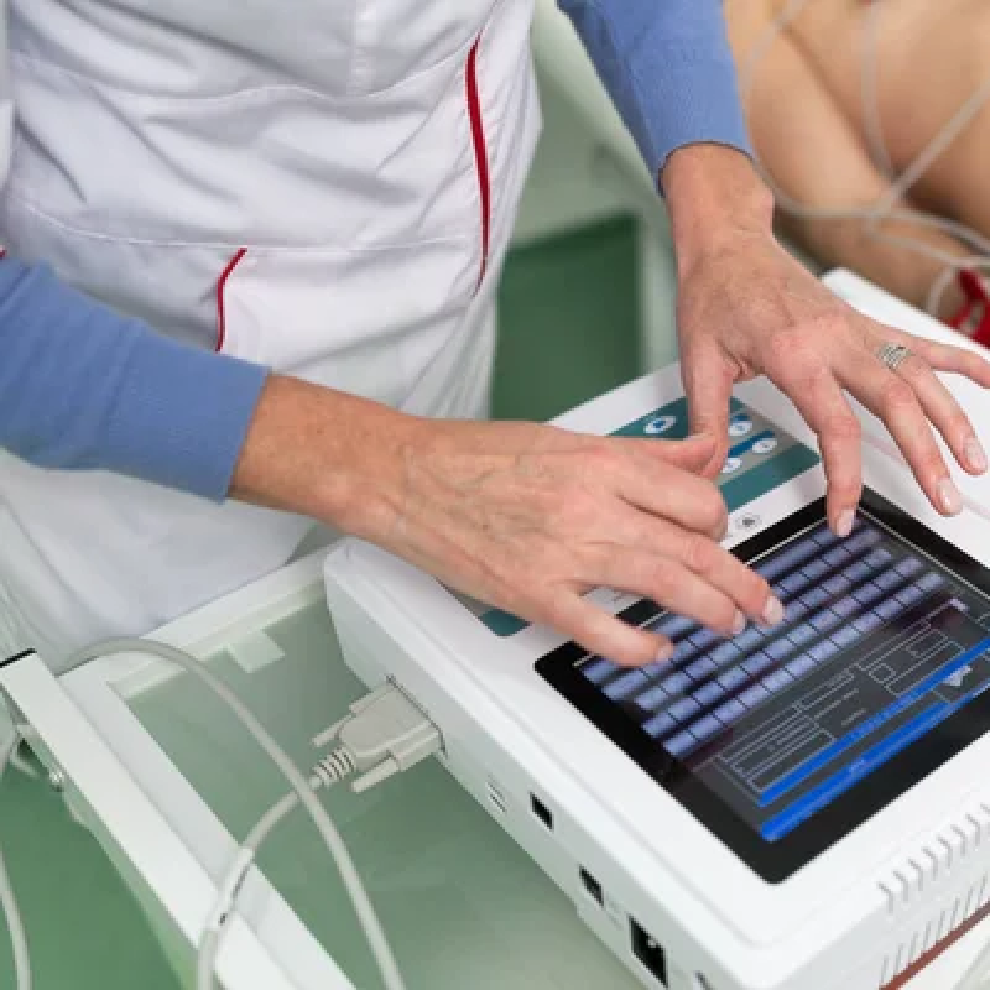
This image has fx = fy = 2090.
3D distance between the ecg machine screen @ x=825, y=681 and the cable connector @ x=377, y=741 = 0.16 m
